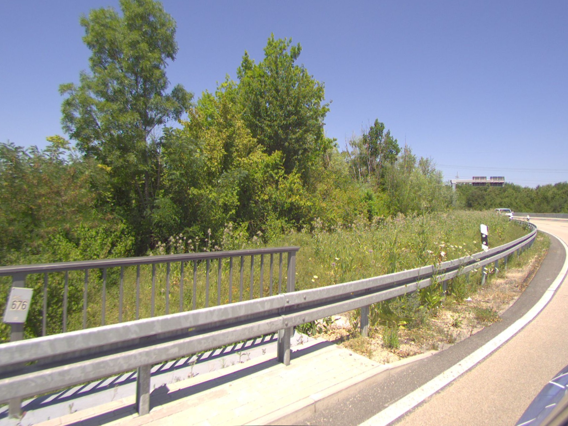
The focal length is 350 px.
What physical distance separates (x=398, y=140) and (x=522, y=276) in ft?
128

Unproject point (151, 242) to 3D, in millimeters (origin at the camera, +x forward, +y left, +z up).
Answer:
(10963, 4136, -893)

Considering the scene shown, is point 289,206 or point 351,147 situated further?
point 351,147

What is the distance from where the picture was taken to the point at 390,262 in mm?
8602

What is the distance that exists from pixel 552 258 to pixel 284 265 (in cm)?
988

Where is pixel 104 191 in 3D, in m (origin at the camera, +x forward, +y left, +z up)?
(11.94, 6.15, 0.72)

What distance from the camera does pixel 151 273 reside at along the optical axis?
993 centimetres

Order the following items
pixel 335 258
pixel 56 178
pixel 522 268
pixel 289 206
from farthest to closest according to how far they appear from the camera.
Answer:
pixel 289 206 → pixel 522 268 → pixel 56 178 → pixel 335 258

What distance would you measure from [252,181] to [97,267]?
8.87m

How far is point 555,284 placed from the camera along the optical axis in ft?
25.8

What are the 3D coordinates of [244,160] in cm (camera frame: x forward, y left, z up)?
(1344, 151, 192)

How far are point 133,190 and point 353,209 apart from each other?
1270cm

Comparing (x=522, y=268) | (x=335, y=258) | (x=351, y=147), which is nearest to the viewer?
(x=335, y=258)

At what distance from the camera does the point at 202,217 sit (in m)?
11.3

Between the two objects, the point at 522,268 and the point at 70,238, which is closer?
the point at 70,238

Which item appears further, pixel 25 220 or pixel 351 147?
pixel 351 147

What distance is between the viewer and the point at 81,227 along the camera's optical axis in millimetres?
8378

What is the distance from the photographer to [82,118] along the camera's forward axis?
936 cm

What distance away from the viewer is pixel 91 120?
30.4 ft

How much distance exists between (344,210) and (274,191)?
21.7 ft

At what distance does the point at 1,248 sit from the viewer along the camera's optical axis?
8.10 metres

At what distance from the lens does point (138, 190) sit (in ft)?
37.4

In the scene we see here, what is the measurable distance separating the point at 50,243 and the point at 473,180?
81393 mm
